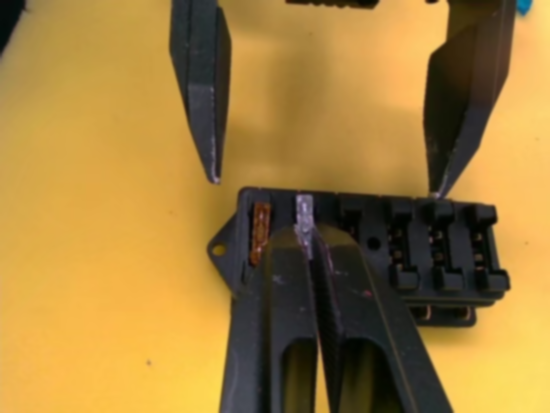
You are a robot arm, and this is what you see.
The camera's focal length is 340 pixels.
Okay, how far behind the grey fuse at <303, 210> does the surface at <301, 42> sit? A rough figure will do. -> 66 mm
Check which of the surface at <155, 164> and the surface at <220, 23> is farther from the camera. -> the surface at <155, 164>
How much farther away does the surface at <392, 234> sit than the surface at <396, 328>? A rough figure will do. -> 56 mm
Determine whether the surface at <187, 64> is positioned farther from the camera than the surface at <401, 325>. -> yes
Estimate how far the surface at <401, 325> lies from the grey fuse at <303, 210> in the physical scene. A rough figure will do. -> 50 mm
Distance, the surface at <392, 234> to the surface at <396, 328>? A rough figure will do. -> 60 mm
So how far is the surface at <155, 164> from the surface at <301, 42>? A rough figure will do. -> 96 mm
